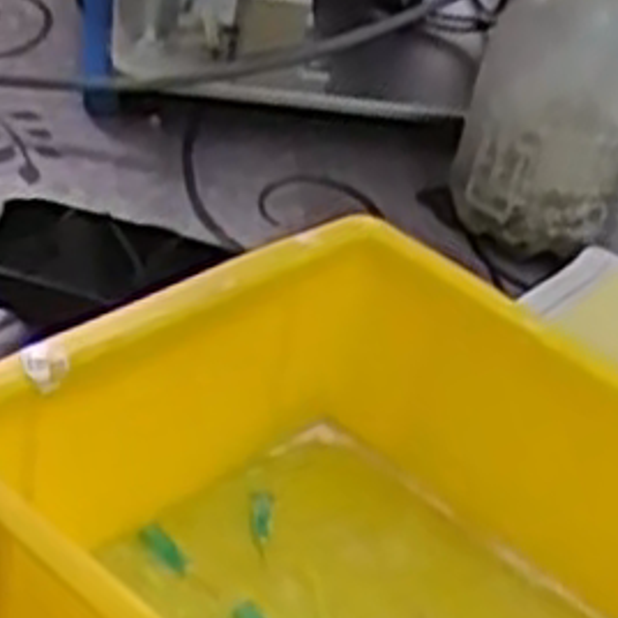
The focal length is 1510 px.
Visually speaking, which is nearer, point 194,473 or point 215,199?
point 194,473

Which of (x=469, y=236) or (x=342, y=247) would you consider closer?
(x=342, y=247)

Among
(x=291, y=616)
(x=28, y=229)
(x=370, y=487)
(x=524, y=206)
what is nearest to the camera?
(x=291, y=616)

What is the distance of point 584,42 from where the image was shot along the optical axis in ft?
1.79

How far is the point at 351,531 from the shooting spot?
0.45 metres

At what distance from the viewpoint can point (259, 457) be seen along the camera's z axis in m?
0.47

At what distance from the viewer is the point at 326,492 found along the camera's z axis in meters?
0.46

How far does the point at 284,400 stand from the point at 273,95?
0.20 meters

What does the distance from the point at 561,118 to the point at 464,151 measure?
2.00 inches

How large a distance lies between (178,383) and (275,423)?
0.07 m

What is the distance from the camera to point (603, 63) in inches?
21.79

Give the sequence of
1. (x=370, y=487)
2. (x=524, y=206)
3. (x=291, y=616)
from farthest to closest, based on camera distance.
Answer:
(x=524, y=206) > (x=370, y=487) > (x=291, y=616)

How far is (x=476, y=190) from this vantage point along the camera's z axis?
1.970 ft

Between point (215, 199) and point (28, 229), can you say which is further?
point (215, 199)

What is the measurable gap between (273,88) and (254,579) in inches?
10.42

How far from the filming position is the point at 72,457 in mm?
390

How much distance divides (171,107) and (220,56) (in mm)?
39

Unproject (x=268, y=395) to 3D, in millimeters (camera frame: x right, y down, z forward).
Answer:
(-12, 26, 461)

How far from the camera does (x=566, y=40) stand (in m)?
0.56

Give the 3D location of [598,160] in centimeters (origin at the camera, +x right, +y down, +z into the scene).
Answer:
(10.6, -5.5, 57.9)

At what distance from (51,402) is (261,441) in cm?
11.2

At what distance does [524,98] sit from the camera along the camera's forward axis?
22.50 inches

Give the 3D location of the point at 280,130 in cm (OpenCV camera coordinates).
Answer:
(-1.3, -7.6, 65.3)
